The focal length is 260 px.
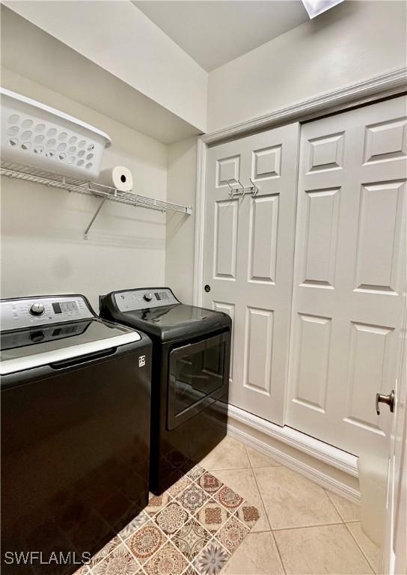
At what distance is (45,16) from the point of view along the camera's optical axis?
114cm

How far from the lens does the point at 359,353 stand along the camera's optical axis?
1453 mm

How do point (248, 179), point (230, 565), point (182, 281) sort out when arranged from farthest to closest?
point (182, 281) > point (248, 179) > point (230, 565)

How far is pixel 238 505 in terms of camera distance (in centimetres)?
138

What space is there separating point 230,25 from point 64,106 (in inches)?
43.6

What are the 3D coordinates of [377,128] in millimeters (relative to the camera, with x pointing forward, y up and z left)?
(1361, 831, -909)

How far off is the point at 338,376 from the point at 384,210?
95cm

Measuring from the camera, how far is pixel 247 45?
1.69 m

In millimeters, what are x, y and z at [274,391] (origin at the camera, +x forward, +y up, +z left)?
(1751, -701, -475)

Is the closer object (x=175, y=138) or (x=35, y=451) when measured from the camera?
(x=35, y=451)

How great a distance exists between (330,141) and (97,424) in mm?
1879

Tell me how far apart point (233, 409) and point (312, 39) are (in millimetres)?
2403

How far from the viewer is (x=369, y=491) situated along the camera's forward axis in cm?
100

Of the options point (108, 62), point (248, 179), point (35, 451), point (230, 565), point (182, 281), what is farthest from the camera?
point (182, 281)

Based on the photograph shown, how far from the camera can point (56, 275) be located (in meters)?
1.62

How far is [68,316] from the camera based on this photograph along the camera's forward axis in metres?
1.41

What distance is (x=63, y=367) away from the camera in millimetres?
938

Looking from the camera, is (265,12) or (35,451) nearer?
(35,451)

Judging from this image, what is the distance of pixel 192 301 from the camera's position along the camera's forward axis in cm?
214

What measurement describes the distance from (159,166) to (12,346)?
5.84ft

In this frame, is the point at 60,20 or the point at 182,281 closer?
the point at 60,20

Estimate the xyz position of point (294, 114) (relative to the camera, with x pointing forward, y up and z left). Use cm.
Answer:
(156, 104, -54)

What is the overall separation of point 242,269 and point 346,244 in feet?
2.18
